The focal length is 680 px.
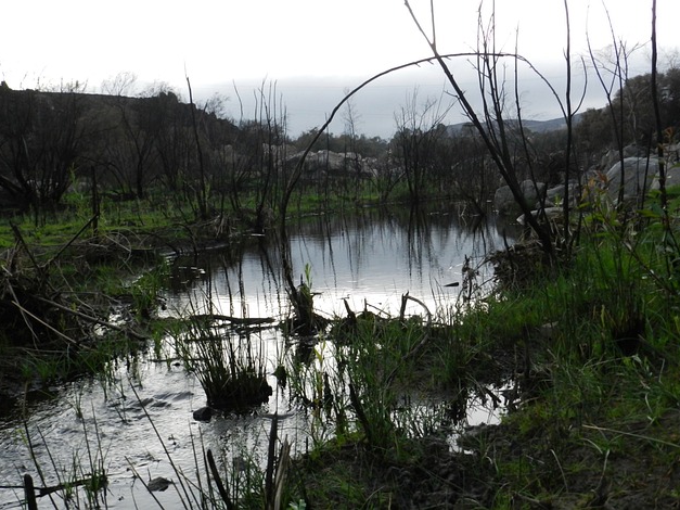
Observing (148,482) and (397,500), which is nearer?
(397,500)

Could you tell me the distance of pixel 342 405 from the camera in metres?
3.29

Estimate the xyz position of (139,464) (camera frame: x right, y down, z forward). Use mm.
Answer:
(-894, 935, 3024)

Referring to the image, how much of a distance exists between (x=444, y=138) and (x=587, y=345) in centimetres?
3311

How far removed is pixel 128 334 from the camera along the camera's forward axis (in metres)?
5.07

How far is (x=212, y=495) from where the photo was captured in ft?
6.97

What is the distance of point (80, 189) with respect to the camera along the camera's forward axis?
21382 millimetres

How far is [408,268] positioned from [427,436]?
5624 mm

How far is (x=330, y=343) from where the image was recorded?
4.98m

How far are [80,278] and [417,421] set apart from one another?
18.4 ft

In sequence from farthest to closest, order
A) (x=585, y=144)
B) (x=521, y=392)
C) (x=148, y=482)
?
(x=585, y=144) → (x=521, y=392) → (x=148, y=482)

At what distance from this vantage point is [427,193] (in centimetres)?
2323

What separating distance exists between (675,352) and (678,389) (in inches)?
19.6

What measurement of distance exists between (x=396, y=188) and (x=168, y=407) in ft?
67.5

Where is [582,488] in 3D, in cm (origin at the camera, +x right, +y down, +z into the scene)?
(79, 76, 221)

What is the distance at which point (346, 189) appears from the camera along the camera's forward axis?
23234 mm

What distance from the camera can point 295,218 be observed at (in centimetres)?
1803

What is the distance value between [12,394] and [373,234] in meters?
9.53

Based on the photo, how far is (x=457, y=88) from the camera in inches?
173

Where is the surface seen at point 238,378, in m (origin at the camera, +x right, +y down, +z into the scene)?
(-0.56, 0.67, 3.72)

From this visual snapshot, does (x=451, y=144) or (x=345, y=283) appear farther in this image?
(x=451, y=144)

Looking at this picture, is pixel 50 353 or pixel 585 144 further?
pixel 585 144

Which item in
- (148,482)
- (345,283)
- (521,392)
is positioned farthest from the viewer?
(345,283)
